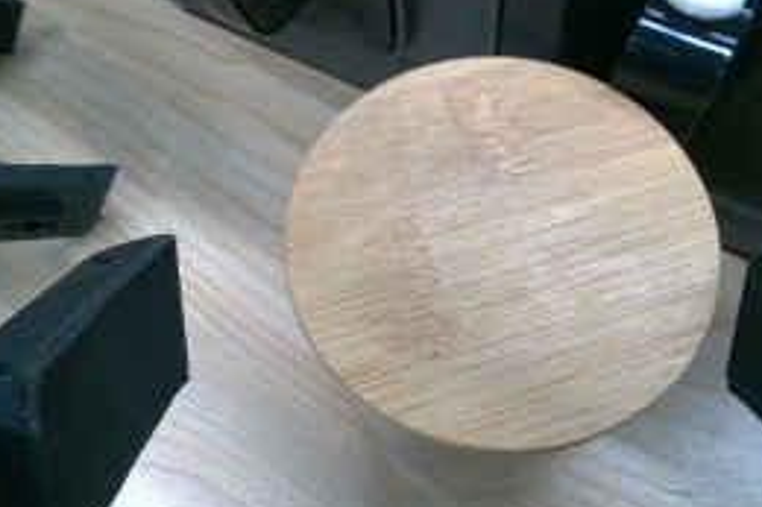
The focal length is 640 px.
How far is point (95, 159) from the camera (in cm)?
21.5
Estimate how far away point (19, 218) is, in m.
0.170
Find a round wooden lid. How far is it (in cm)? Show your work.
Location: (502, 250)
Edge pixels: (285, 253), (719, 253)
Apparent size = 719 − 285 = 434 px
Actual size ≈ 6.7 cm
Distance = focal length × actual size ÷ apparent size = 640 × 6.7 ÷ 434 = 9.9 cm
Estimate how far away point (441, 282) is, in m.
0.098
